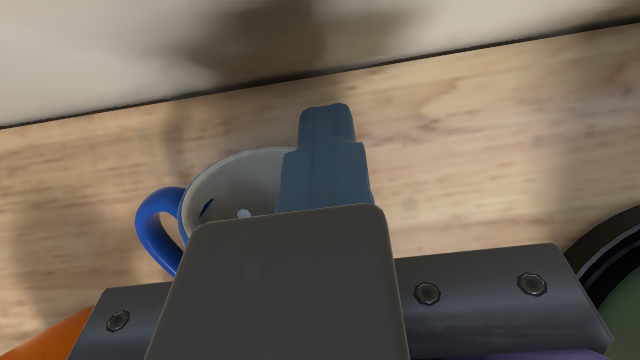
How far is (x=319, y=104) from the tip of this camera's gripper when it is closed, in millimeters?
73

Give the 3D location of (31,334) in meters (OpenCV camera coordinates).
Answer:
(-0.204, 0.109, 0.263)

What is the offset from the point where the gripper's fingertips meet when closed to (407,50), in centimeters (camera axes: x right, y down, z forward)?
(4.3, -5.1, 4.4)

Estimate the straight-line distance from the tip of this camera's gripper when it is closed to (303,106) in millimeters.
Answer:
75

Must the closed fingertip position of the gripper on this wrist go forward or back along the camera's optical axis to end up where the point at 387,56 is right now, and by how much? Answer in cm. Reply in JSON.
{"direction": "forward", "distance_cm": 5.2}

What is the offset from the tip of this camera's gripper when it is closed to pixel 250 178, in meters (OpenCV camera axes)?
(-0.039, 0.019, 0.029)

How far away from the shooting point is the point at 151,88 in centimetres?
20.3

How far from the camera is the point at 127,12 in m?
0.102

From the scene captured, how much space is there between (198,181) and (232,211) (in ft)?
0.111

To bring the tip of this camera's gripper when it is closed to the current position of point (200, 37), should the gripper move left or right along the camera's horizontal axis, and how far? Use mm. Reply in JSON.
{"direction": "left", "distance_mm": 46}

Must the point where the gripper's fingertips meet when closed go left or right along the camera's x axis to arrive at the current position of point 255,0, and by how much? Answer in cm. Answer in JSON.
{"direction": "left", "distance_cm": 2.3}

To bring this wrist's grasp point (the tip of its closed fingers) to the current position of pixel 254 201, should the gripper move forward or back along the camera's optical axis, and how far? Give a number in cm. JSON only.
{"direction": "forward", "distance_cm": 3.9}

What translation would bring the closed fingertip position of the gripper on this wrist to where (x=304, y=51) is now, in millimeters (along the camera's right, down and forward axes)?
(-11, -40, 15)

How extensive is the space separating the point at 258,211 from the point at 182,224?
0.064m

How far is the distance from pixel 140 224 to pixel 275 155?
7.2cm

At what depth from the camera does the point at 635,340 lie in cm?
16.4

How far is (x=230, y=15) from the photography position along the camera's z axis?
0.377 ft

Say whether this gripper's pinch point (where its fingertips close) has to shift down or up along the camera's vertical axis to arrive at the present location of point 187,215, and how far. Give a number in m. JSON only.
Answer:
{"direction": "down", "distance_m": 0.033}

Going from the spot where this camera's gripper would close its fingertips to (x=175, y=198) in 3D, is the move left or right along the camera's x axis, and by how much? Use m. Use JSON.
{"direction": "left", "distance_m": 0.068}

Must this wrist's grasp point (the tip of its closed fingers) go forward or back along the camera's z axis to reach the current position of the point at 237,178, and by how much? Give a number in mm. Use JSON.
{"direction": "forward", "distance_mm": 24}
